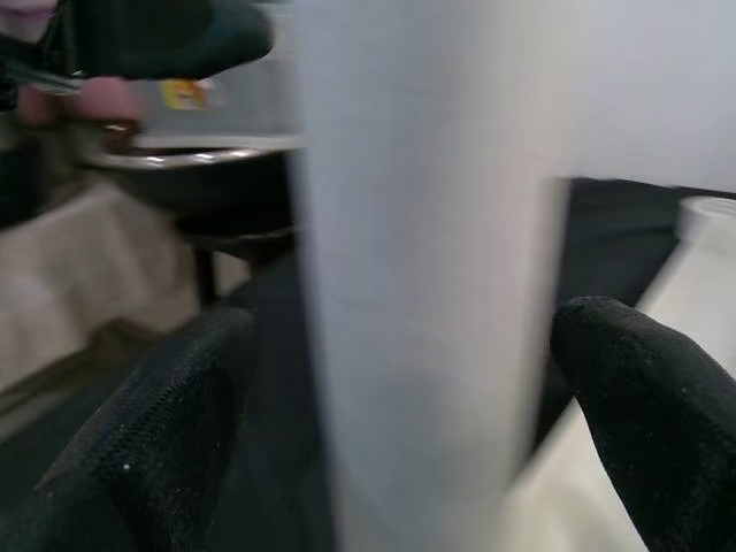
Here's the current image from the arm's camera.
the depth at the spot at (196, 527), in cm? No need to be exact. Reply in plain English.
The spot at (196, 527) appears at a camera distance of 7 centimetres.
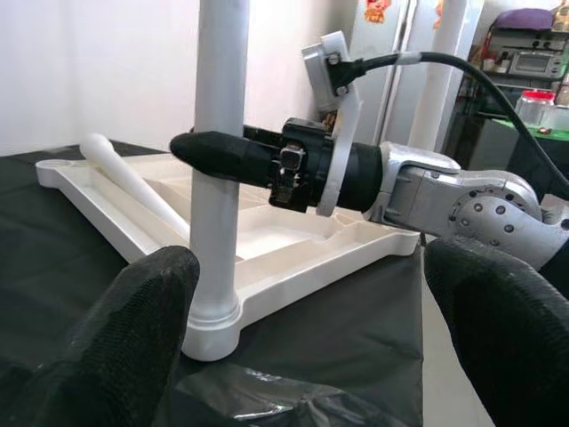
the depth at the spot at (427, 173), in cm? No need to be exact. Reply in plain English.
The spot at (427, 173) appears at a camera distance of 23 centimetres.
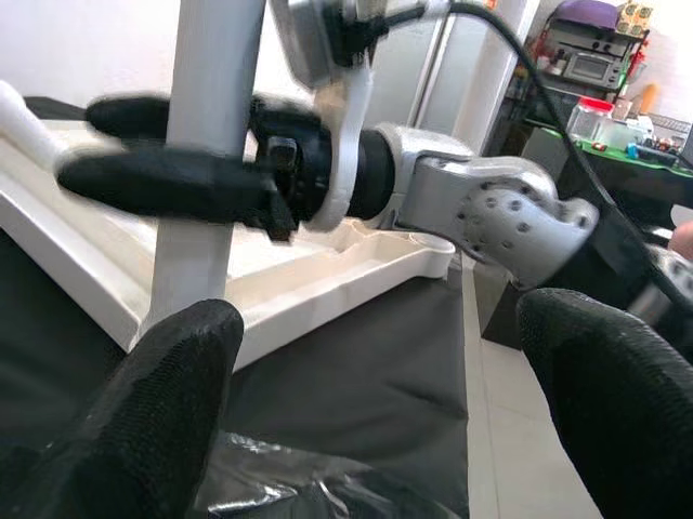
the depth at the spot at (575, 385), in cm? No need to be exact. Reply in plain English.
The spot at (575, 385) appears at a camera distance of 8 centimetres.
